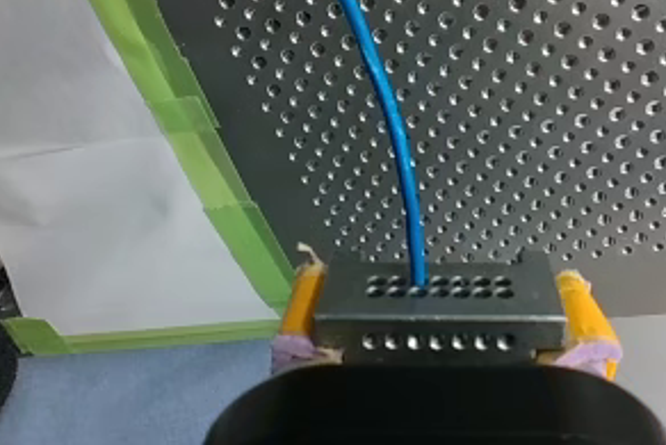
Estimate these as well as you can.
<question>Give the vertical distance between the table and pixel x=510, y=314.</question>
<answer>Roughly 266 millimeters</answer>
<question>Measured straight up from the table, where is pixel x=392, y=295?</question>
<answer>Roughly 263 millimeters</answer>
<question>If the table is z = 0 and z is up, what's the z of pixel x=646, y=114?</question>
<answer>Roughly 0 millimeters</answer>
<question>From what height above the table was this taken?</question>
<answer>Roughly 345 millimeters</answer>
